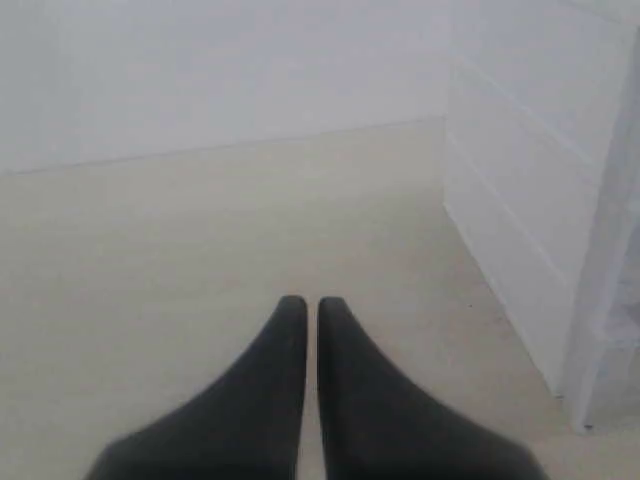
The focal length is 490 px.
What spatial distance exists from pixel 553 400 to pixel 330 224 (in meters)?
0.254

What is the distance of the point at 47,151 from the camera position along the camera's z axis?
656 mm

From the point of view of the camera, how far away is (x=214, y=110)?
0.655 meters

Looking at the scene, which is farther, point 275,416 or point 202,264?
point 202,264

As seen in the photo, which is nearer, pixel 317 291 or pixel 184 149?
pixel 317 291

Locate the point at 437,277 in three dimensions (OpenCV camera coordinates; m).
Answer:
(0.099, 0.050, 0.409)

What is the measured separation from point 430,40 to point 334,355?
0.622 metres

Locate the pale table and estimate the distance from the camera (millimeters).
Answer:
[201, 230], 507 millimeters

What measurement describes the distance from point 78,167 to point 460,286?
0.535 meters

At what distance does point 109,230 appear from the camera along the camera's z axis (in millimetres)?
525

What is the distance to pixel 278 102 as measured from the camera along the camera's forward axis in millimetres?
659

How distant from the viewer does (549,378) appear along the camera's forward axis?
1.008ft

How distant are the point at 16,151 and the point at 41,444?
462 millimetres

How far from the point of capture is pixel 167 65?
2.022 feet

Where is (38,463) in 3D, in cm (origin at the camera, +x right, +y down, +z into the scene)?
(-17.1, 15.1, 30.4)

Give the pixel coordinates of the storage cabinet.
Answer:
(520,200)

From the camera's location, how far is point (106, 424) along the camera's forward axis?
0.323 metres

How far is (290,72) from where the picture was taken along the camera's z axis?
0.639 meters

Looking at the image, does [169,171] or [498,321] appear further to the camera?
[169,171]
